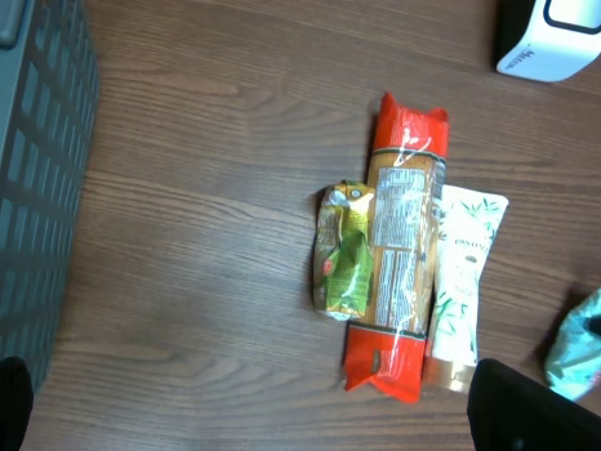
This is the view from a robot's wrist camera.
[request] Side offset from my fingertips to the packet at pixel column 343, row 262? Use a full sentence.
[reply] The lateral offset of the packet at pixel column 343, row 262 from the gripper fingertips is 9.2 cm to the right.
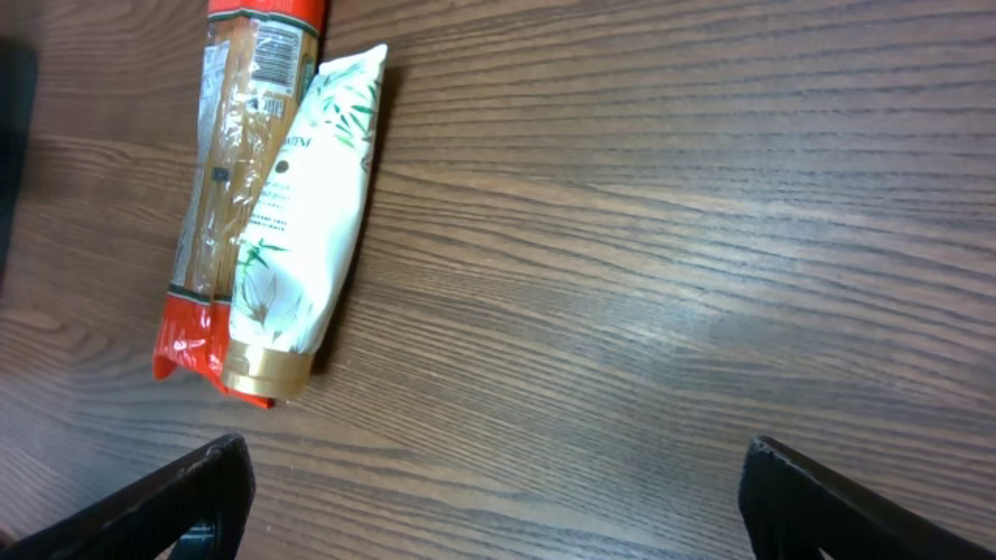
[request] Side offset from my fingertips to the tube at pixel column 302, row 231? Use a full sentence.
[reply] The lateral offset of the tube at pixel column 302, row 231 from the gripper fingertips is 11.1 cm to the left.
